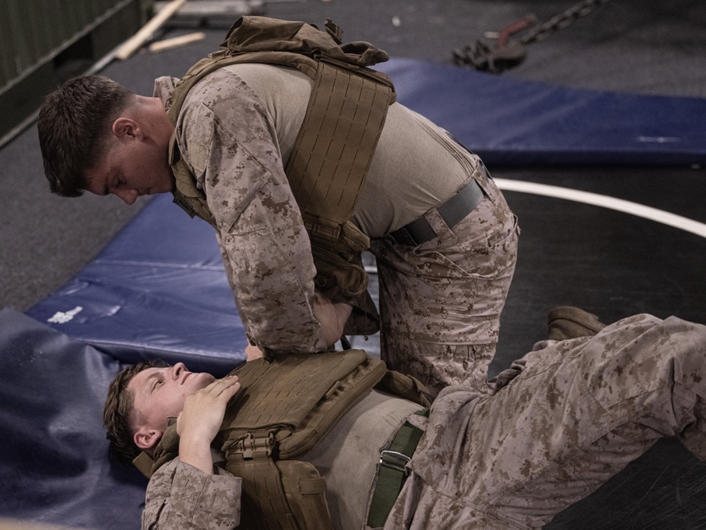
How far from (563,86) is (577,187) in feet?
3.68

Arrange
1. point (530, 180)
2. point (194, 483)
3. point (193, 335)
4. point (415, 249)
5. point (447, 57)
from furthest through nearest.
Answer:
point (447, 57), point (530, 180), point (193, 335), point (415, 249), point (194, 483)

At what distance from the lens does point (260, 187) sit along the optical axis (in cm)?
177

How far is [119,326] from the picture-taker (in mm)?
3038

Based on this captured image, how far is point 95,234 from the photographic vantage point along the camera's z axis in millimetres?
4152

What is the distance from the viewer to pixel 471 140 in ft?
14.4

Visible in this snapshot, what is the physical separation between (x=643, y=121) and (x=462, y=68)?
119 cm

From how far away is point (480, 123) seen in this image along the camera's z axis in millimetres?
4537

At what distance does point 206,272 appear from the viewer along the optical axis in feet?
11.3

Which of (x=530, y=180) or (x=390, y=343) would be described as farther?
(x=530, y=180)

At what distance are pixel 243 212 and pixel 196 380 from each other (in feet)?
2.06

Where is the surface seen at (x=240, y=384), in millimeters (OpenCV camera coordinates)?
(-275, 292, 2048)

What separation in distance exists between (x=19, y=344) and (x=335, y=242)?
4.17 ft

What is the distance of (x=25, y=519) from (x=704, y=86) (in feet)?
15.8

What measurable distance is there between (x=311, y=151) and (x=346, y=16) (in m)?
5.36

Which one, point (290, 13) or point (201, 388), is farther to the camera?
point (290, 13)

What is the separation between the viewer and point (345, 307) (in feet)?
7.30

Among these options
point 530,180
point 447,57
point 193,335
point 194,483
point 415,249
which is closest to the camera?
point 194,483

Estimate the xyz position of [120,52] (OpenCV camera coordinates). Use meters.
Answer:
(-1.71, -1.57, 6.19)

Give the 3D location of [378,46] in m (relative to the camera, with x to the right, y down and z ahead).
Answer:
(0.19, -1.63, 6.28)

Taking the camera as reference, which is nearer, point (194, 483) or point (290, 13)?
point (194, 483)

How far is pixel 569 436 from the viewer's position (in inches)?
67.4

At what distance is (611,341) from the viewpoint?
1746 mm
